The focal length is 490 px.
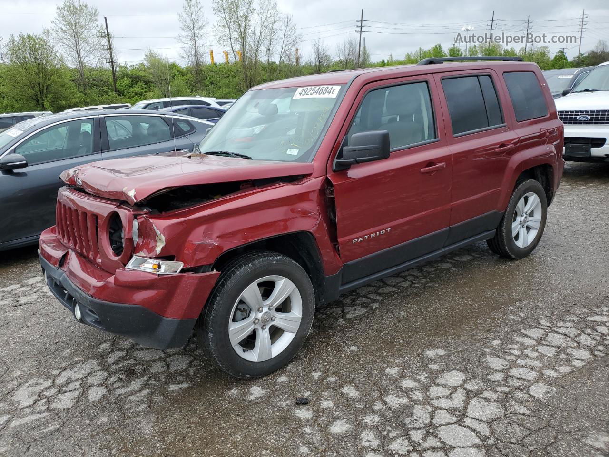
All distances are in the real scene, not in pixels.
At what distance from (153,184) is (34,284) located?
10.00ft

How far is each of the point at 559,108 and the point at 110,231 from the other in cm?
820

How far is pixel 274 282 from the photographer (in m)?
3.01

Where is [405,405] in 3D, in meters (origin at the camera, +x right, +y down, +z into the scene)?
(0.55, 0.97, 2.70)

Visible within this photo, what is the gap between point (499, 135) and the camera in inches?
166

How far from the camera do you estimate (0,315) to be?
415cm

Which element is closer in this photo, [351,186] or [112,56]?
[351,186]

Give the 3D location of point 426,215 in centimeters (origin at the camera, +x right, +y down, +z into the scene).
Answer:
(92, -10, 372)

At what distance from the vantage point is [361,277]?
349 cm

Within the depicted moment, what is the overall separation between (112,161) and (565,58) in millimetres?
74970

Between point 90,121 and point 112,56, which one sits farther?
point 112,56

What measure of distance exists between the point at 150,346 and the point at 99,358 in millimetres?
892

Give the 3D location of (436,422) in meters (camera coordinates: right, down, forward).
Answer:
(0.68, 1.00, 2.55)

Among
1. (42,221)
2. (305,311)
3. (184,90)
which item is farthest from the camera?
(184,90)

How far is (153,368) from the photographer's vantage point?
3217 mm

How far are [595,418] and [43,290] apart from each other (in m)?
4.53

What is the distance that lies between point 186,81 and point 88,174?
49424 mm

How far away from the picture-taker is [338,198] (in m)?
3.15

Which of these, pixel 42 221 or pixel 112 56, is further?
pixel 112 56

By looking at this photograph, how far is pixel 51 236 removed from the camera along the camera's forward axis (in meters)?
3.52

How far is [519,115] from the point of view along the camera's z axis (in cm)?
445

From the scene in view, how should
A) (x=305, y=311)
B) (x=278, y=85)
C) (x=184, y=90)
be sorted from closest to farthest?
(x=305, y=311) < (x=278, y=85) < (x=184, y=90)

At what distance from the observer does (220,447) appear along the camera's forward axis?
2.44 meters
